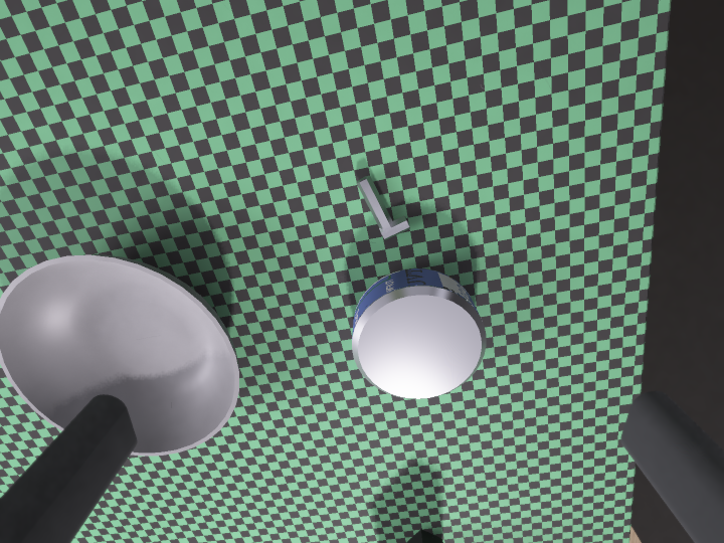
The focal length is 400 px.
Which is closest to the camera between the can near x=417, y=334 and the surface at x=691, y=477?
Answer: surface at x=691, y=477
Report the depth value at the bowl near x=119, y=348. Report lengths in millimeters.
Answer: 291
What distance is there between the hex key near x=381, y=210 and the can near x=417, y=334? Report lengths in millimeters.
Answer: 79
Depth comparison between the surface at x=225, y=462 and the surface at x=45, y=234: which is farther?
Answer: surface at x=225, y=462
Calculate the distance from the bowl near x=119, y=348 to the surface at x=691, y=477. Report lengths in millimeters.
Answer: 325
